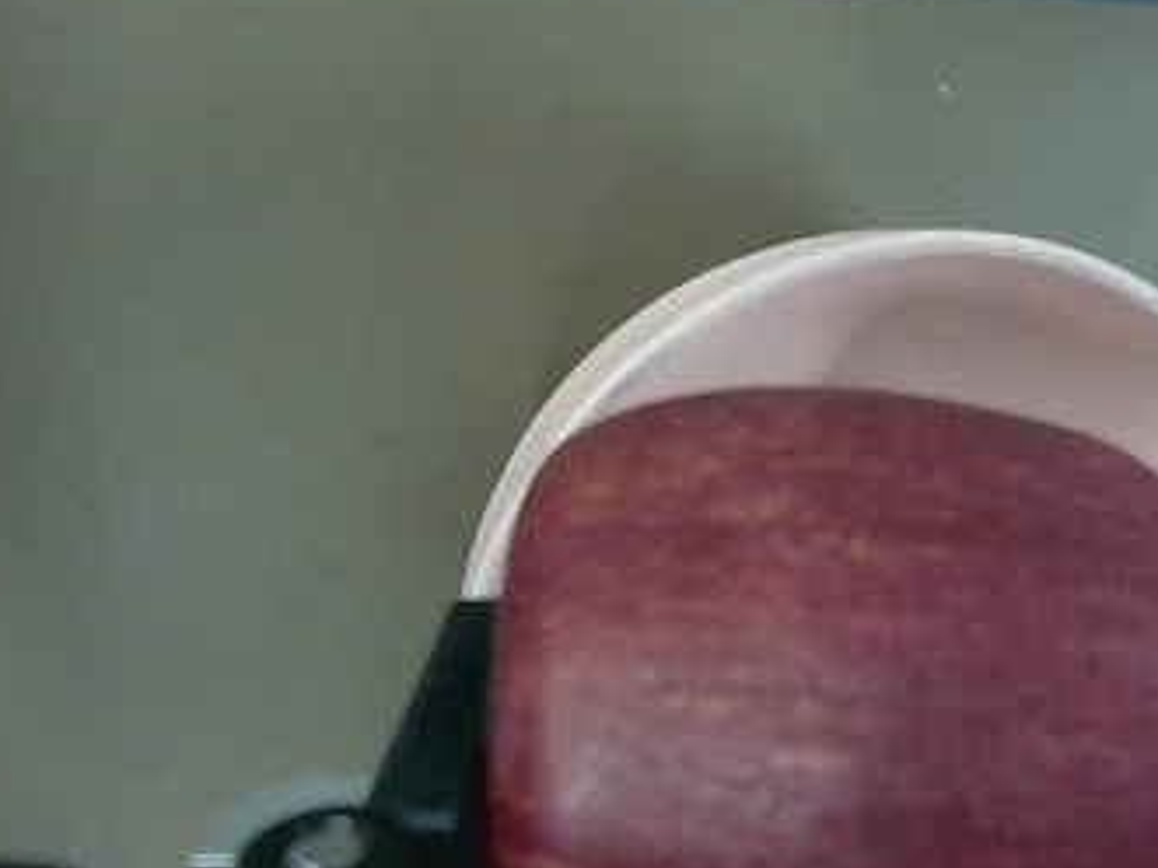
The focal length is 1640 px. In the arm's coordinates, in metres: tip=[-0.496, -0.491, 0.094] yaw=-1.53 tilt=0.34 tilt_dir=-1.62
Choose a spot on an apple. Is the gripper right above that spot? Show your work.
Apple: at (914, 761)
Spot straight below the gripper: (884, 678)
Offset right in the image: about -0.012 m
Offset up in the image: about 0.014 m, after correcting for the viewing angle (in raw pixels, the point is below the landing spot)
Image right, in the arm's axes = (cos(yaw), sin(yaw)) = (cos(-1.53), sin(-1.53)) = (0.041, -0.999)
Image up, in the arm's axes = (-sin(yaw), cos(yaw)) = (0.999, 0.041)
Move = offset right * image right + offset up * image up = -0.012 * (0.041, -0.999) + 0.014 * (0.999, 0.041) = (0.013, 0.013) m
Goal = tip + move = (-0.496, -0.491) + (0.013, 0.013) = (-0.483, -0.478) m
Distance to move = sqrt(0.013^2 + 0.013^2) = 0.018 m
Lined up (within 0.02 m)? 0.018 < 0.02, so yes
